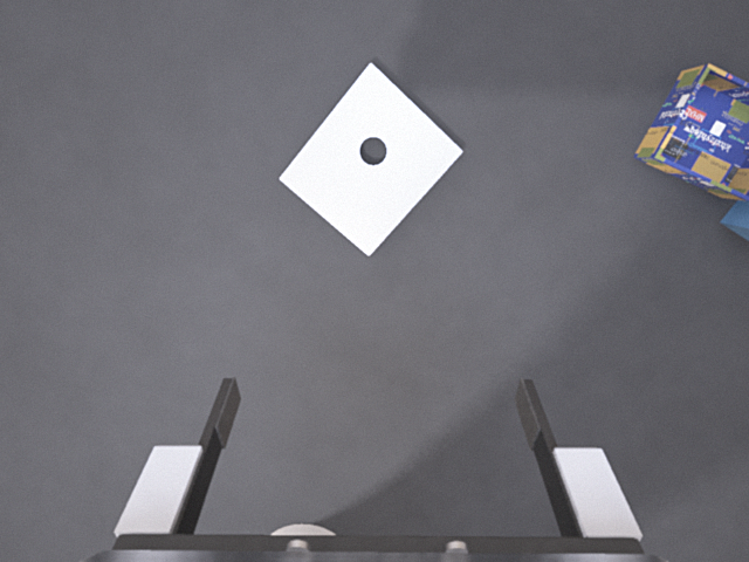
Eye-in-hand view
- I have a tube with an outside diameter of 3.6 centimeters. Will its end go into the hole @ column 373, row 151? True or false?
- False.
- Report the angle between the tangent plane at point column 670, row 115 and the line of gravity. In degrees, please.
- 0 degrees.
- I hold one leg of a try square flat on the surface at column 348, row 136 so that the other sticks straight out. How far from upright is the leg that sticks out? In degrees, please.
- 0 degrees.
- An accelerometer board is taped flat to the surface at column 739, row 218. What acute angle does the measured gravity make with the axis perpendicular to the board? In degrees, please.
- 90 degrees.
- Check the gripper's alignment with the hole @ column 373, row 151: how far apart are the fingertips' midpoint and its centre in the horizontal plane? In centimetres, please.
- 7.9 centimeters.
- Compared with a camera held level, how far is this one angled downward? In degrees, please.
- 73 degrees.
